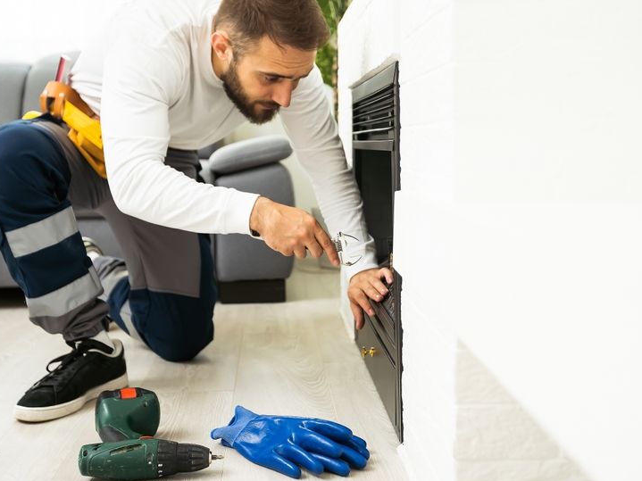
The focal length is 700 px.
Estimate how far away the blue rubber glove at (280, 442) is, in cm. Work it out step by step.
Edges: (210, 433), (369, 458)
Actual size ≈ 30.2 cm
Size in pixels = √((369 - 210)² + (458 - 433)²) = 161 px
Depth = focal length · actual size / size in pixels = 700 · 30.2 / 161 = 131.3 cm
